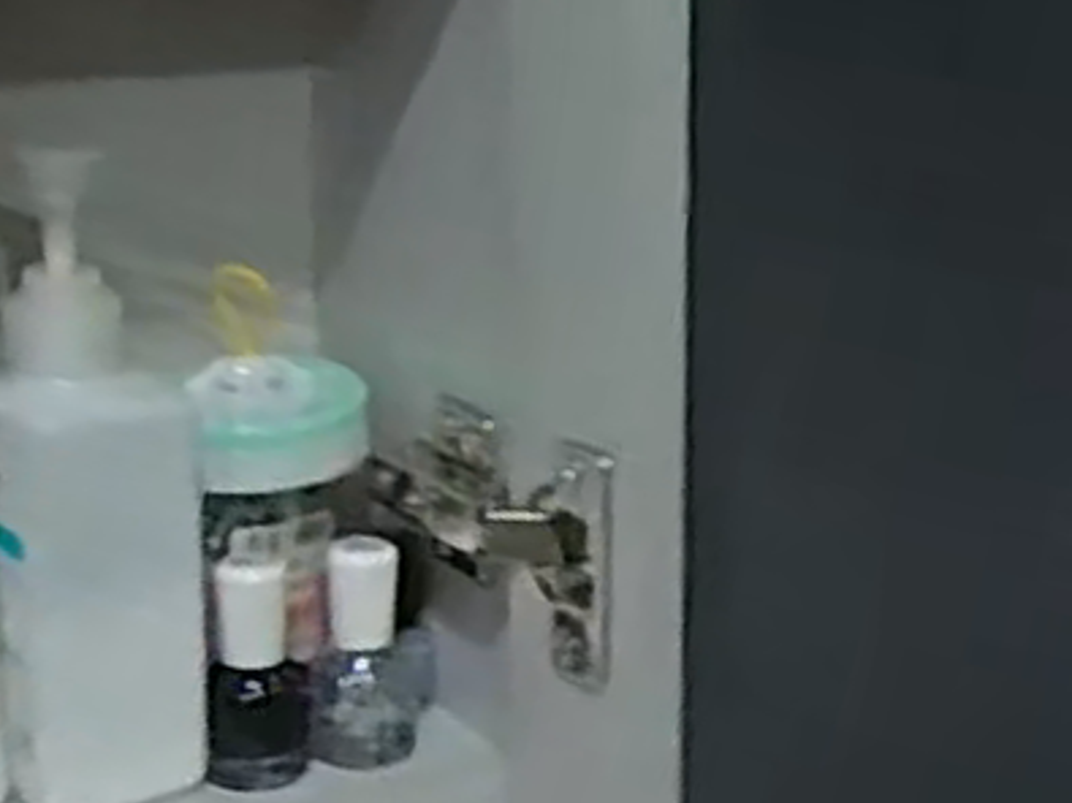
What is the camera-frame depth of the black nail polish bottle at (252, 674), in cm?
50.7
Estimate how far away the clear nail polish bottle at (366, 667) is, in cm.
52.2
